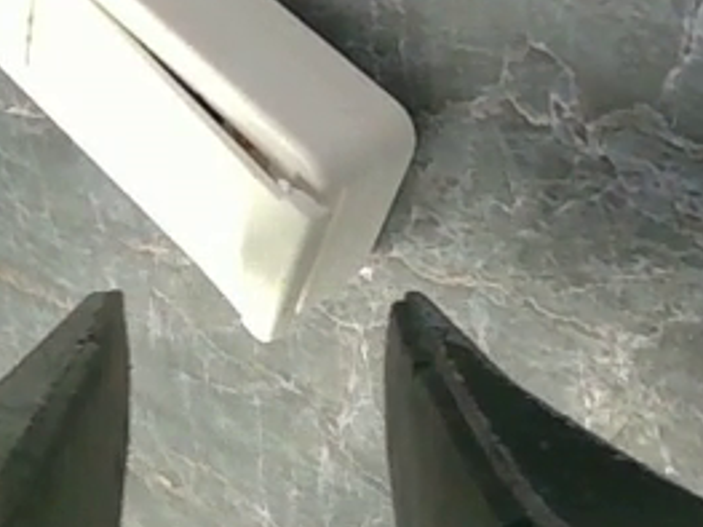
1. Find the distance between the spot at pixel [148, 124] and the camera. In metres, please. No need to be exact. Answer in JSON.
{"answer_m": 0.16}
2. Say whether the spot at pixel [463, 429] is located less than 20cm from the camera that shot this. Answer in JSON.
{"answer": true}
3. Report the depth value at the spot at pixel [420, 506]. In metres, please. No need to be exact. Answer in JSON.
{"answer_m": 0.12}
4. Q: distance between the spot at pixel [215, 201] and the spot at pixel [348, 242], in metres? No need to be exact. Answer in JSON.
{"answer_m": 0.02}
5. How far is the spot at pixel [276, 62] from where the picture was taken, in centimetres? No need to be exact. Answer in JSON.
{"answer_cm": 15}
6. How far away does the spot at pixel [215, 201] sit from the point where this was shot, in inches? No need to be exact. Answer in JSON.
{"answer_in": 6}
